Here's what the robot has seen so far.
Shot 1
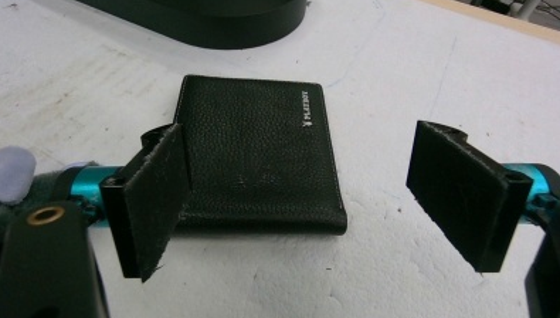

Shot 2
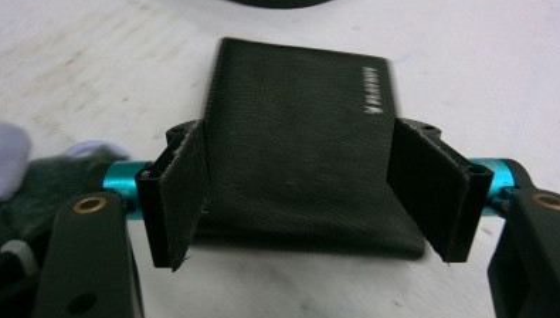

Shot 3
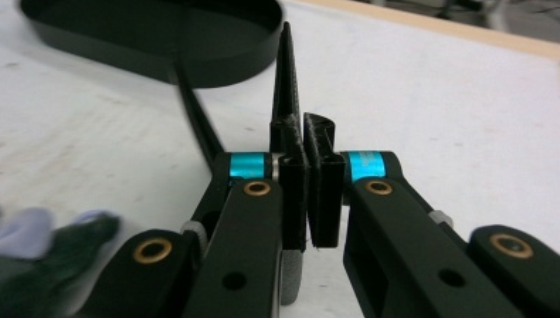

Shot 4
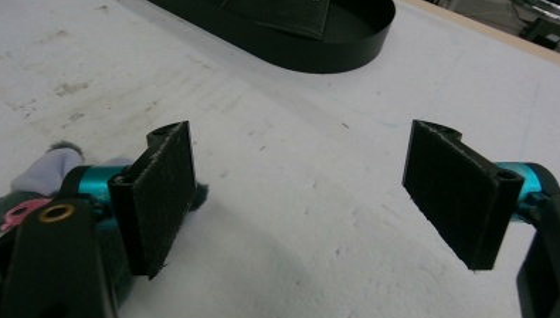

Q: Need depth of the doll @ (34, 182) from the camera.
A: Roughly 15.5 cm.
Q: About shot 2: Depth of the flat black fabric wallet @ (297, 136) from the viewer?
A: Roughly 13.9 cm.
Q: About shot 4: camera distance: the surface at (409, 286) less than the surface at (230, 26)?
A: Yes.
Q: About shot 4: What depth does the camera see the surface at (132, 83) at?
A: Roughly 22.6 cm.
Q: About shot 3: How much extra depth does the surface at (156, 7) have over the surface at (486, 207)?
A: Roughly 16.3 cm.
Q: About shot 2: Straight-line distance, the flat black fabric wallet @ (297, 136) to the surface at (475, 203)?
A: Roughly 7.9 cm.
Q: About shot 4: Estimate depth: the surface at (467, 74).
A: Roughly 28.1 cm.
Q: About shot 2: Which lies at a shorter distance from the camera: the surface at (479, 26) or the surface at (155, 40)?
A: The surface at (155, 40).
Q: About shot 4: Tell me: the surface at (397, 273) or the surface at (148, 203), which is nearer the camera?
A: The surface at (148, 203).
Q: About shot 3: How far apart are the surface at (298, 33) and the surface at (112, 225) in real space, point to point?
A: Roughly 26.7 cm.
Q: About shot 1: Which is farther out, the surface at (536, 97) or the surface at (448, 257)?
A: The surface at (536, 97).
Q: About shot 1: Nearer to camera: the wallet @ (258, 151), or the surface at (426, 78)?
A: The wallet @ (258, 151).
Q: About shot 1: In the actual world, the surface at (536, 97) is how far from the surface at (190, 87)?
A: Roughly 26.5 cm.
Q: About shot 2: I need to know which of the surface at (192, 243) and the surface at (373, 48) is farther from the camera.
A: The surface at (373, 48).
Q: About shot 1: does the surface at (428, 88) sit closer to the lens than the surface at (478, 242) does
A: No.
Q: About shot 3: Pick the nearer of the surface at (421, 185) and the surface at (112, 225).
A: The surface at (112, 225).
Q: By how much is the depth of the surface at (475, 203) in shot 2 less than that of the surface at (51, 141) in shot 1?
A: 11.3 cm.
